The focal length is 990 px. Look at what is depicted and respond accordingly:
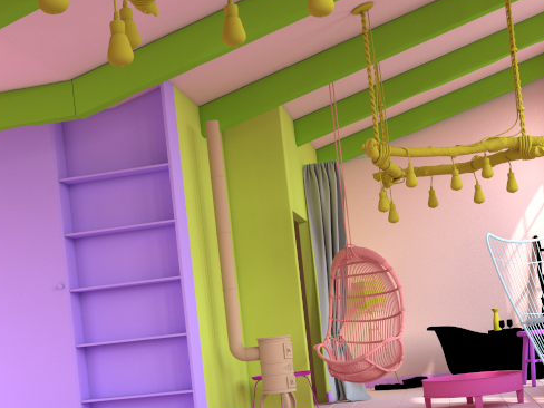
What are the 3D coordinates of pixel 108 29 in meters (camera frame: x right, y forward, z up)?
(-1.14, 6.97, 1.20)

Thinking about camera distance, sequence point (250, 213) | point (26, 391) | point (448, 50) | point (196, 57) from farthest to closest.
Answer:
1. point (448, 50)
2. point (250, 213)
3. point (26, 391)
4. point (196, 57)

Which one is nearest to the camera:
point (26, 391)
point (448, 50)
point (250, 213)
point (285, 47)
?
point (26, 391)

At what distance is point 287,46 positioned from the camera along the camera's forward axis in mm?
8816

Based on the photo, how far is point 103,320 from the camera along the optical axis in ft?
27.6

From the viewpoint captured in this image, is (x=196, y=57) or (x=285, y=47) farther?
(x=285, y=47)

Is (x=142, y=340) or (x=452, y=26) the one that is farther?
(x=452, y=26)

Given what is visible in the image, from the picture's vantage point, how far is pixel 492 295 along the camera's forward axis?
42.5 ft

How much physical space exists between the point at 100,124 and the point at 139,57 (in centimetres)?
127

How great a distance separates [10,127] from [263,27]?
6.93 ft

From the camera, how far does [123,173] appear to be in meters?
8.34

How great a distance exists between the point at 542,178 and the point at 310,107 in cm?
366

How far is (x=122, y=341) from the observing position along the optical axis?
8.11 m

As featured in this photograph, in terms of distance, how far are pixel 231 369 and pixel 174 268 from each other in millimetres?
1521

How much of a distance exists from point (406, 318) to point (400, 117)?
2.64m

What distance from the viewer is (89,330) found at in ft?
27.6

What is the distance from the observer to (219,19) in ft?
24.4

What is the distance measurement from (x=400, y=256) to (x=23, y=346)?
629 centimetres

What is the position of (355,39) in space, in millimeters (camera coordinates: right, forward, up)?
(753, 9304, 1492)

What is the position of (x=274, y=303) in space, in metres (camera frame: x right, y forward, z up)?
(0.03, 10.14, -1.03)

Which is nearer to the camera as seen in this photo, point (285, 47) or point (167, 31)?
point (167, 31)

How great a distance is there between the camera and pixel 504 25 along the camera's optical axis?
11.0 m

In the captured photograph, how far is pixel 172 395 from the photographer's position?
27.0 ft
